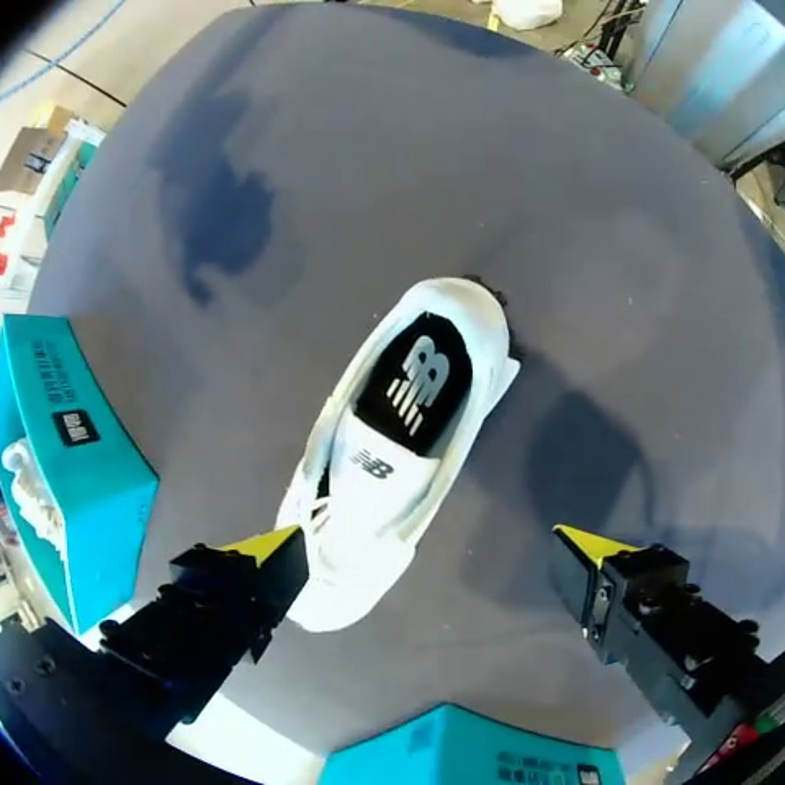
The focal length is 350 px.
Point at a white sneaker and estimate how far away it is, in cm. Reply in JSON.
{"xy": [398, 424], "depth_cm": 22.0}
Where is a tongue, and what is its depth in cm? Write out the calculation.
Pixel: (376, 478)
Edge pixels: (331, 464), (409, 508)
Span in pixels = √((409 - 331)² + (508 - 464)²) = 90 px
Physical span ≈ 4.7 cm
Distance from the camera = focal length · physical span / span in pixels = 350 · 4.7 / 90 = 18.3 cm
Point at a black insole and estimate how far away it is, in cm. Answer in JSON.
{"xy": [421, 380], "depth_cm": 21.6}
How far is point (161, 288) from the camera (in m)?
0.28
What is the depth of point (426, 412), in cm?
21.8
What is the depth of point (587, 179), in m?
0.23
